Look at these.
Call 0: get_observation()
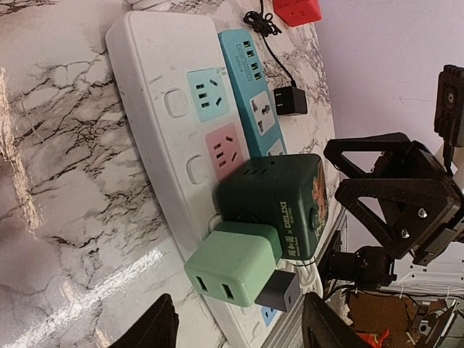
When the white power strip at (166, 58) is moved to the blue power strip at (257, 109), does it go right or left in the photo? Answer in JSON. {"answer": "right"}
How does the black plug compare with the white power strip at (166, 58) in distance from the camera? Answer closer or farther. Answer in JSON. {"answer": "farther"}
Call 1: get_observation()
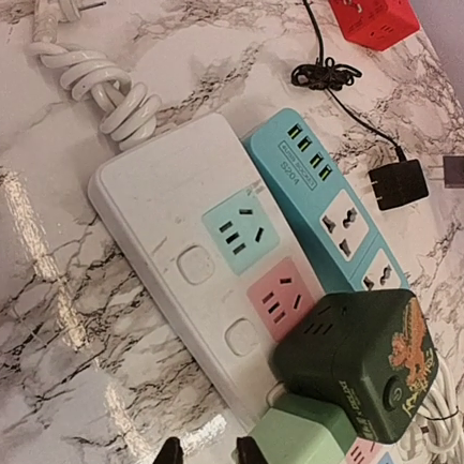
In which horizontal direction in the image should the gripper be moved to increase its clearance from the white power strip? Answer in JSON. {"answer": "right"}
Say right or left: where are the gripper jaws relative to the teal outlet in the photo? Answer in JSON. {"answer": "left"}
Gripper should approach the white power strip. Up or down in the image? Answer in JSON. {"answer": "up"}
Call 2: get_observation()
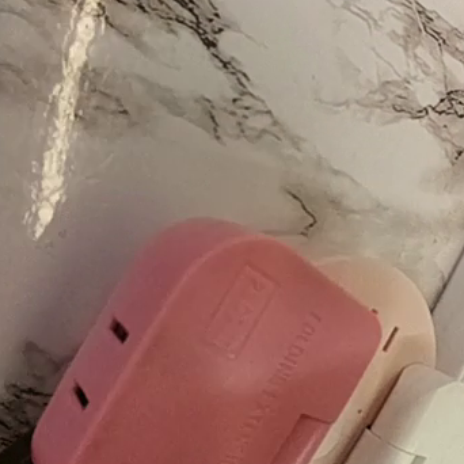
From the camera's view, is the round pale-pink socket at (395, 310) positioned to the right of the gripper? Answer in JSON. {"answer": true}
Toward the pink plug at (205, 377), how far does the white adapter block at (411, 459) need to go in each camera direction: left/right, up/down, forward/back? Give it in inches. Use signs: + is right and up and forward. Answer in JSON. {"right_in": -1.9, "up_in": 1.8, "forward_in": -1.7}
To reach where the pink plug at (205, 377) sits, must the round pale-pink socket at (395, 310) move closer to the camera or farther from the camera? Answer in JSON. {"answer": "closer"}
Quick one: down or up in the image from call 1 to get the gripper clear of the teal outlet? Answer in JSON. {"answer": "down"}
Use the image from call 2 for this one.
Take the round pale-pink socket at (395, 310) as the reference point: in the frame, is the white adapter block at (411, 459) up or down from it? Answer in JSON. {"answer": "down"}
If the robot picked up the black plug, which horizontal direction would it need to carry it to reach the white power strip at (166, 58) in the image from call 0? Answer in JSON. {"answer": "left"}
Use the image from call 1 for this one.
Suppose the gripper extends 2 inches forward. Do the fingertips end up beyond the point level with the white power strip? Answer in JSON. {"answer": false}
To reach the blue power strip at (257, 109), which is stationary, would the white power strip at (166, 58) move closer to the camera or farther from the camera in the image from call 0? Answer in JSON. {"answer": "farther"}
